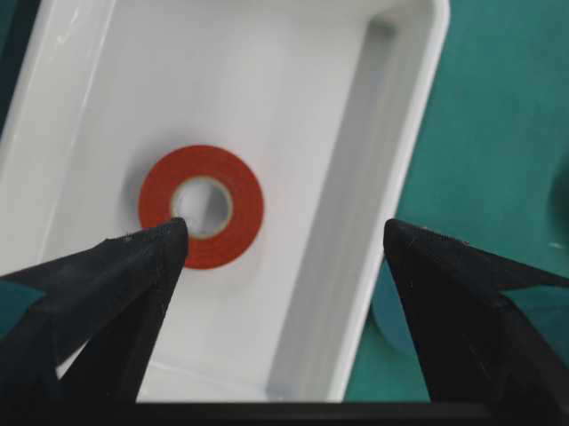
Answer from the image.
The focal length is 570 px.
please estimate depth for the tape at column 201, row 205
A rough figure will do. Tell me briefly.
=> The camera sees the tape at column 201, row 205 at a depth of 34 cm.
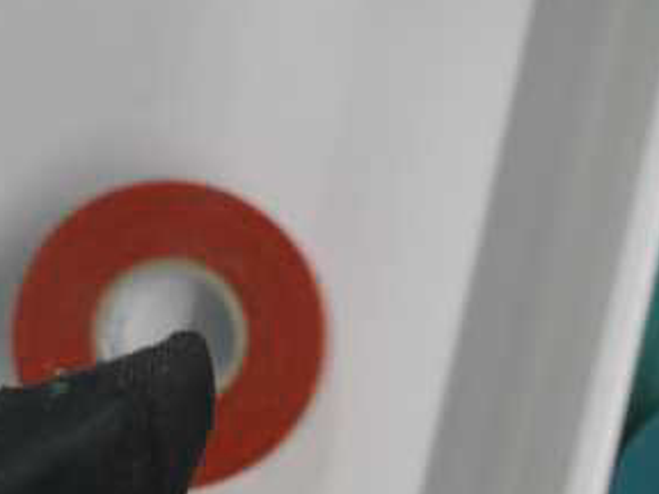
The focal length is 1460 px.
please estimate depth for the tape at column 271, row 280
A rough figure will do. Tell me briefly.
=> The camera sees the tape at column 271, row 280 at a depth of 35 cm.
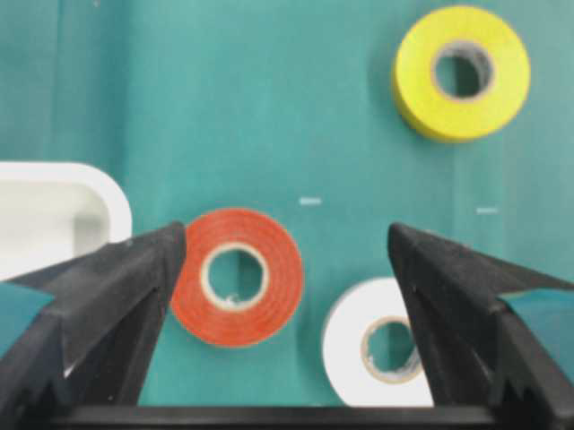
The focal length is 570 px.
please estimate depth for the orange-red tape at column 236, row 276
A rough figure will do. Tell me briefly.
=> The camera sees the orange-red tape at column 236, row 276 at a depth of 33 cm.
